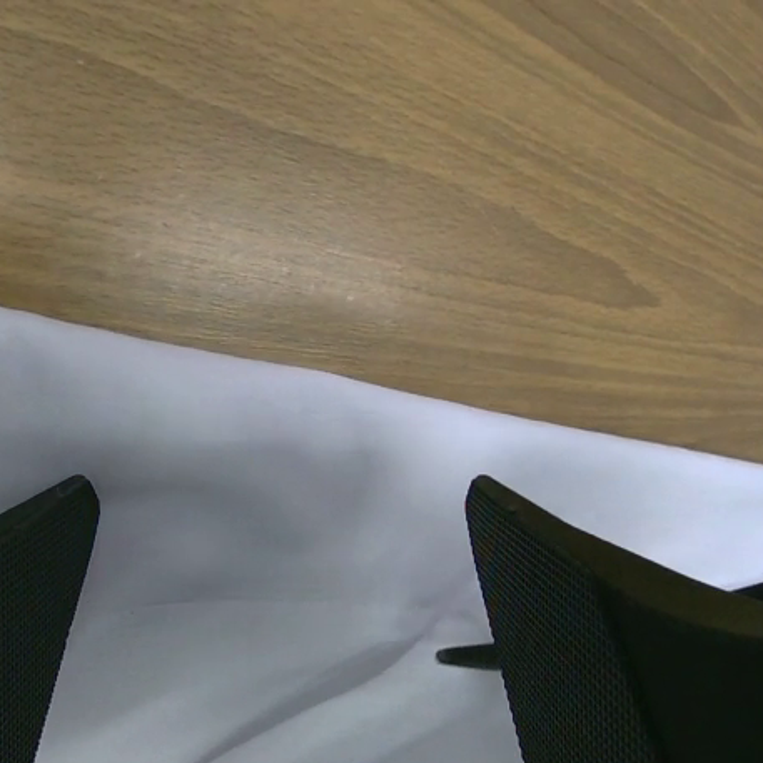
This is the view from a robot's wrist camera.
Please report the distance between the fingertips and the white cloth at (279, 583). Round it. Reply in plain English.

The white cloth is located 5 cm from the end effector's fingertips.

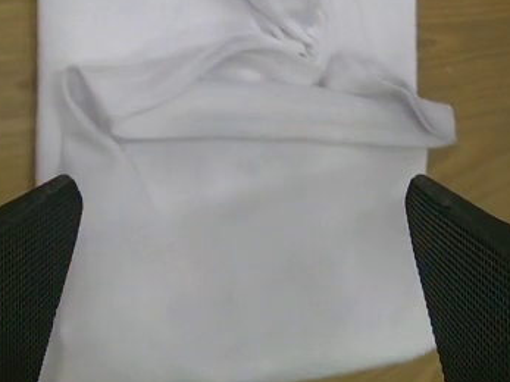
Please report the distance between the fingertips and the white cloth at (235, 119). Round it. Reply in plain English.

The white cloth is located 13 cm from the end effector's fingertips.

